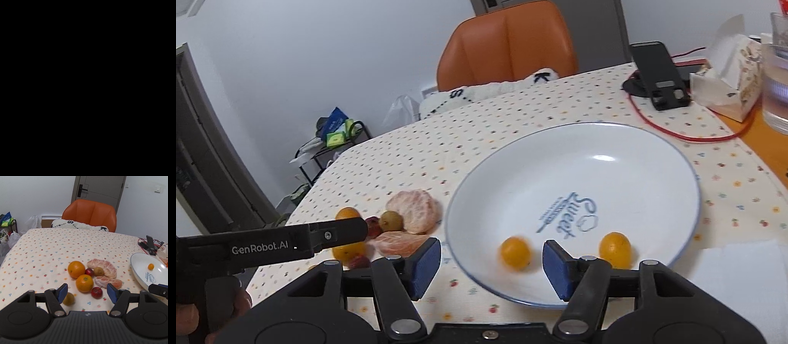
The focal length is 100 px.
the oranges at [84, 283] ↔ the counter at [37, 253] distance	19.2 centimeters
the counter at [37, 253] distance from lens	28.6 centimeters
the small green fruit at [69, 299] range from camera	17.0 centimeters
nearer the camera, point [42, 204] or the oranges at [84, 283]	The oranges at [84, 283]
closest to lens, point [85, 310] or point [155, 308]	Point [155, 308]
distance camera to point [94, 206]	77.4 centimeters
greater camera distance (point [152, 258], point [120, 223])	Point [120, 223]
point [24, 264] depth from viewpoint	23.8 centimeters
